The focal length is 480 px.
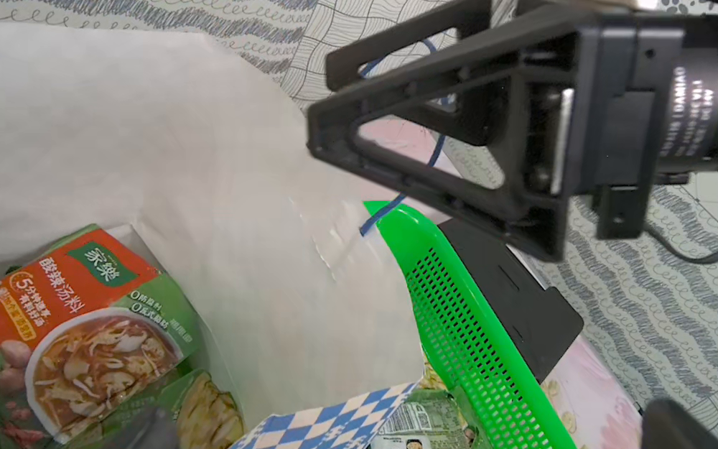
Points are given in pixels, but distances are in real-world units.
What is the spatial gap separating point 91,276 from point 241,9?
0.402m

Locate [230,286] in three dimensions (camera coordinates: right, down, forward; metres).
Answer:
(-0.102, 0.044, 0.420)

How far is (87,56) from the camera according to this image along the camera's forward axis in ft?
0.989

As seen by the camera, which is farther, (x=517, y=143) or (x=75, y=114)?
(x=75, y=114)

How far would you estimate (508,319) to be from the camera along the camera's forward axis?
25.07 inches

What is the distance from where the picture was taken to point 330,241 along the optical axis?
328 millimetres

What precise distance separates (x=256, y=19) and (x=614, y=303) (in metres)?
0.730

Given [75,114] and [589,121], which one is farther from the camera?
[75,114]

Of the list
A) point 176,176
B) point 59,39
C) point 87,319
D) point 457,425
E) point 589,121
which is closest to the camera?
point 589,121

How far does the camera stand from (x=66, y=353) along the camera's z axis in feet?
1.216

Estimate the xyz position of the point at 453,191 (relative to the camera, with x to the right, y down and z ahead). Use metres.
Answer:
(0.029, -0.010, 0.144)

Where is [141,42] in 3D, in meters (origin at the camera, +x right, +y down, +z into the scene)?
(-0.139, -0.112, 0.317)

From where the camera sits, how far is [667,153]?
15.0 cm

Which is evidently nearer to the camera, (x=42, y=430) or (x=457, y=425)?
(x=42, y=430)

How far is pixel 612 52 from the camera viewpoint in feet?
0.379

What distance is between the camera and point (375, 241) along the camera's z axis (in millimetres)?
303

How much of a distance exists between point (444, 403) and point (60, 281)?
1.263 ft

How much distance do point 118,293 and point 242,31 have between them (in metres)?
0.411

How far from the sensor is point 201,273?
0.443 metres

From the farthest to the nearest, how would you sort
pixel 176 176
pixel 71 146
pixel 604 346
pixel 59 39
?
pixel 604 346, pixel 176 176, pixel 71 146, pixel 59 39

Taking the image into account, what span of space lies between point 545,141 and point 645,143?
1.15 inches

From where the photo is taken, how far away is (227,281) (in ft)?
1.387

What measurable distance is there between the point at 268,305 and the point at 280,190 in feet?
0.279
